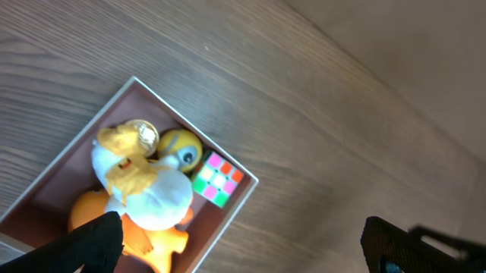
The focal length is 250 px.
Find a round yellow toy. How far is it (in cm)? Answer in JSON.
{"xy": [179, 144], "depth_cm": 30.8}
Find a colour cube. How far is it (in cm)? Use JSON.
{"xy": [216, 177], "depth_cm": 32.8}
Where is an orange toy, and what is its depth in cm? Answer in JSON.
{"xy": [150, 245], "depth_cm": 28.9}
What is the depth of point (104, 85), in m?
0.320
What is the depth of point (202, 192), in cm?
32.2
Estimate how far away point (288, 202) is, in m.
0.448
